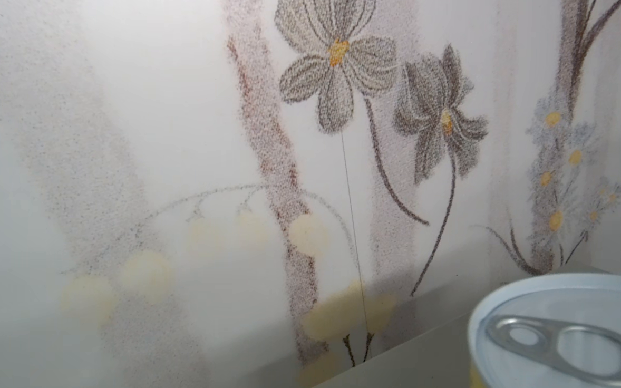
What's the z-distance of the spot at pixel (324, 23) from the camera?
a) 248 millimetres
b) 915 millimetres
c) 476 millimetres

a

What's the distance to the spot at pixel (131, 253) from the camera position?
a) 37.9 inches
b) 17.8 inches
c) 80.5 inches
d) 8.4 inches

d

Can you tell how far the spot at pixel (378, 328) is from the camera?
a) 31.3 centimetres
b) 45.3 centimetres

a

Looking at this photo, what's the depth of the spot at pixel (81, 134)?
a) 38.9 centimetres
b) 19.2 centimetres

b

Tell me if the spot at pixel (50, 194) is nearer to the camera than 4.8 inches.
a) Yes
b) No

b

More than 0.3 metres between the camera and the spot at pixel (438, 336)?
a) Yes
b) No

b

